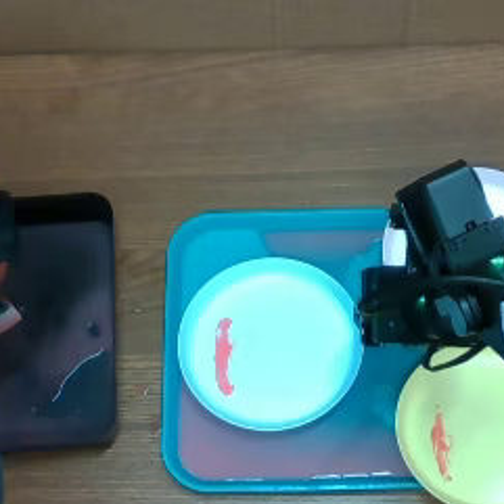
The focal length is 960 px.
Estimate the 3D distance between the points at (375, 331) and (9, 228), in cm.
31.3
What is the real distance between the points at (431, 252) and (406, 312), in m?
0.09
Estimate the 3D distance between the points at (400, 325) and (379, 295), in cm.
3.0
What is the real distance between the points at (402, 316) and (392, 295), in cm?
2.0
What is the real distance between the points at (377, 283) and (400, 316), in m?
0.03
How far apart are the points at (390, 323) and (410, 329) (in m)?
0.02
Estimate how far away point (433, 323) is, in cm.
76.4
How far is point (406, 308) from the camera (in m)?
0.80
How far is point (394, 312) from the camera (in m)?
0.80
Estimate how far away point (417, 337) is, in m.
0.81
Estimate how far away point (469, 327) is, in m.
0.64
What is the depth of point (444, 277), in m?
0.74
